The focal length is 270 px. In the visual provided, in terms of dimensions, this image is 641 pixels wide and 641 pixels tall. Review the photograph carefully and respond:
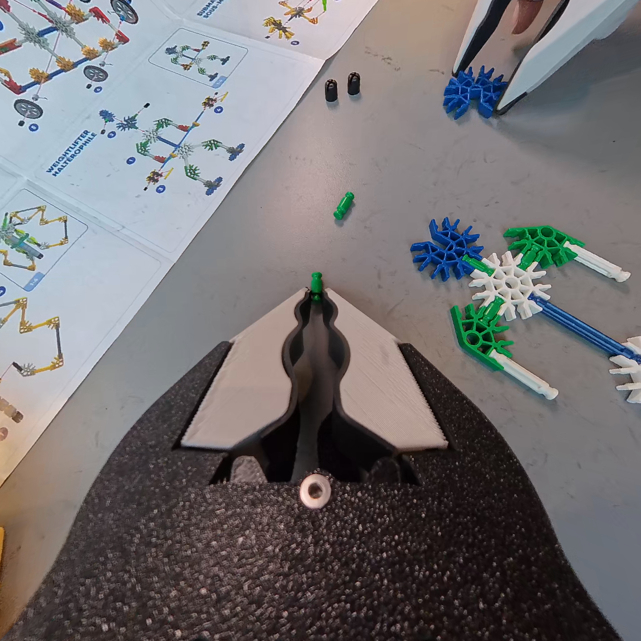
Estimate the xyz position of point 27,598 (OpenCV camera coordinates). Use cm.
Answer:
(-13.6, 12.9, 12.5)

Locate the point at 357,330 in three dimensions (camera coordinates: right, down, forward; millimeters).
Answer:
(14, 4, 104)

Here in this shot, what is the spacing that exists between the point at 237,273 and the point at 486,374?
0.487ft

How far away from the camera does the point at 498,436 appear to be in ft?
0.218

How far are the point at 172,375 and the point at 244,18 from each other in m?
0.298

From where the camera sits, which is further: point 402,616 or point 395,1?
point 395,1

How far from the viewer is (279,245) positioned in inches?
6.59

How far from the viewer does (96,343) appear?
158 millimetres

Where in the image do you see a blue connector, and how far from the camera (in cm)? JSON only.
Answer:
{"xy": [468, 93], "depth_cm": 17.8}

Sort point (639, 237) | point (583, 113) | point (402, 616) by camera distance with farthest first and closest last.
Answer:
point (583, 113)
point (639, 237)
point (402, 616)

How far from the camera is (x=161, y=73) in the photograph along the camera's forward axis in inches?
8.56

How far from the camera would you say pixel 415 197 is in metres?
0.169

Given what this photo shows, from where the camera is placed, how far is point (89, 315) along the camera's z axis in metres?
0.163

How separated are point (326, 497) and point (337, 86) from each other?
24.3 centimetres

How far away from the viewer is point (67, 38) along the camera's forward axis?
0.685 feet

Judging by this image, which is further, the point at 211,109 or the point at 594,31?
the point at 211,109

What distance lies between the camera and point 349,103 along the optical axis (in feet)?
0.637

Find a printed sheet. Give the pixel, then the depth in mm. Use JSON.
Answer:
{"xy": [114, 145], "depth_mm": 200}

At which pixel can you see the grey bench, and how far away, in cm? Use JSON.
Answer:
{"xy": [381, 166], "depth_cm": 17.7}

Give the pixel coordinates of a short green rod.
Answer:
(316,285)

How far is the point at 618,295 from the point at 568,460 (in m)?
0.090
